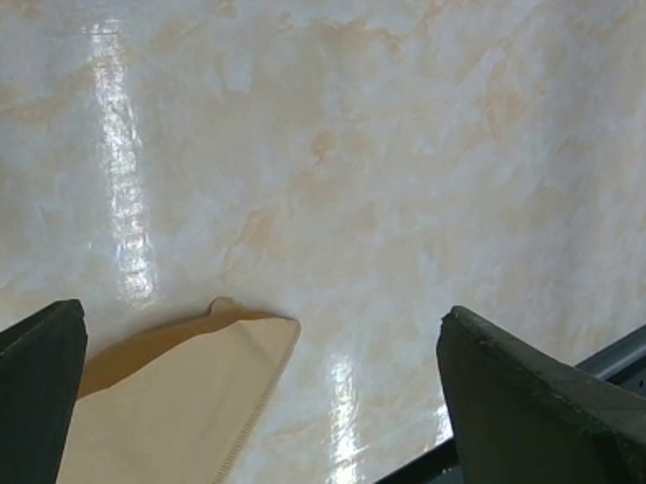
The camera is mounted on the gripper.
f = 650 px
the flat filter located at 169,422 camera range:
0.27 metres
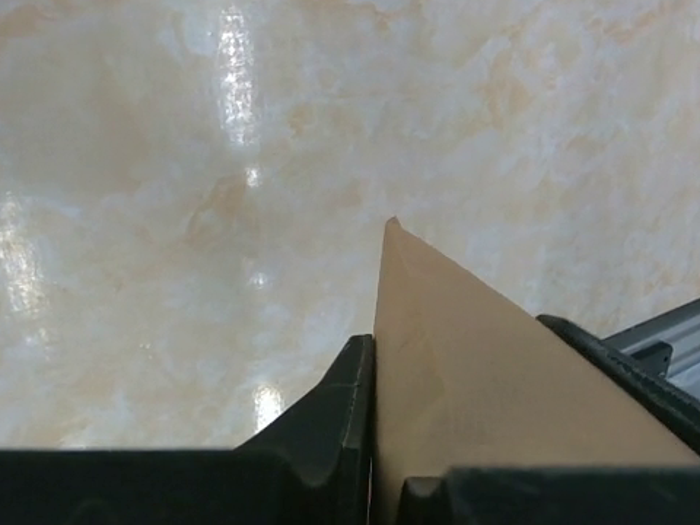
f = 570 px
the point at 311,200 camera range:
0.29 metres
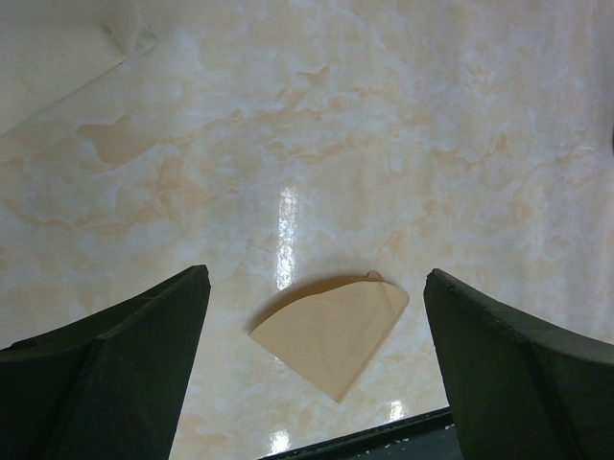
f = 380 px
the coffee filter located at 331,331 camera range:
0.30 metres
